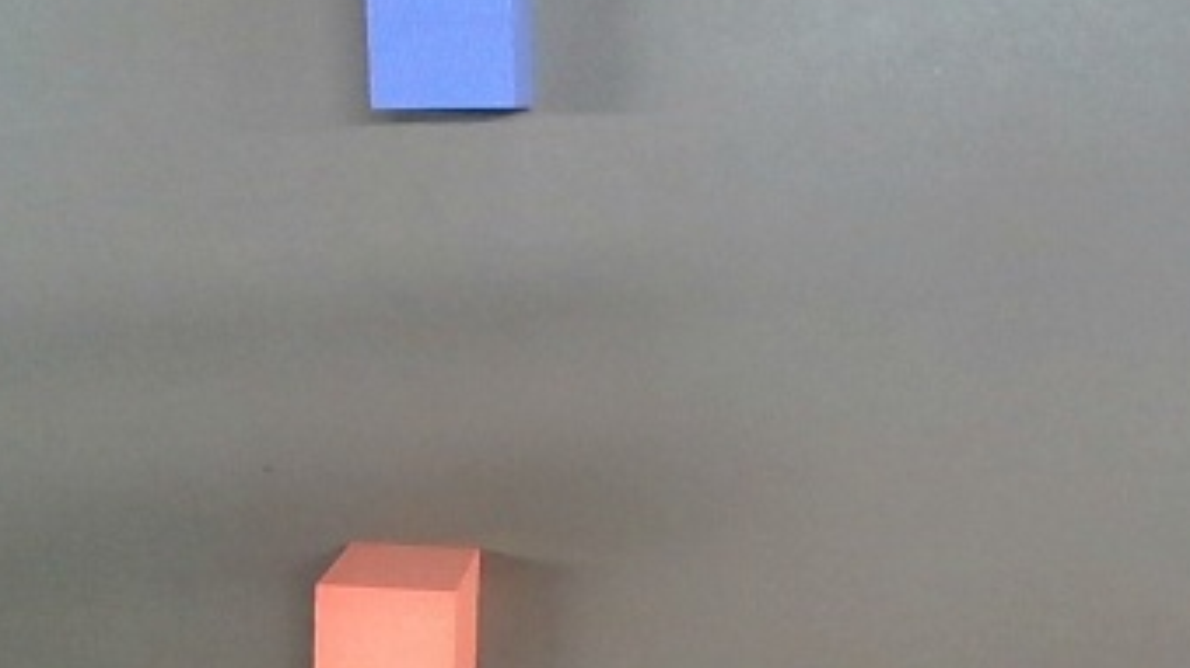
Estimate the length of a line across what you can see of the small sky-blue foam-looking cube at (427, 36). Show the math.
True size ≈ 6.5 cm
Opposite edges: (369, 36), (530, 36)
Size in pixels = 530 − 369 = 161 px
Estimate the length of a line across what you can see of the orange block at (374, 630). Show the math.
True size ≈ 6.8 cm
Opposite edges: (317, 627), (475, 636)
Size in pixels = √((475 − 317)² + (636 − 627)²) = 158 px
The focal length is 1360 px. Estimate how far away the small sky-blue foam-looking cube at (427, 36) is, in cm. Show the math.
Depth = focal length × true size / size in pixels = 1360 × 6.5 / 161 = 54.9 cm
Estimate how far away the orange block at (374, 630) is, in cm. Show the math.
Depth = focal length × true size / size in pixels = 1360 × 6.8 / 158 = 58.5 cm
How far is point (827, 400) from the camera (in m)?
0.636
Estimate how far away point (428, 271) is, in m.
0.624
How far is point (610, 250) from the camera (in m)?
0.624
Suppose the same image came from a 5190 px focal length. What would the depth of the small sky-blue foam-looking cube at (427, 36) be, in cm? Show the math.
Depth = focal length × true size / size in pixels = 5190 × 6.5 / 161 = 209.5 cm
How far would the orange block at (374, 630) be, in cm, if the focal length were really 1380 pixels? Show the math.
Depth = focal length × true size / size in pixels = 1380 × 6.8 / 158 = 59.4 cm
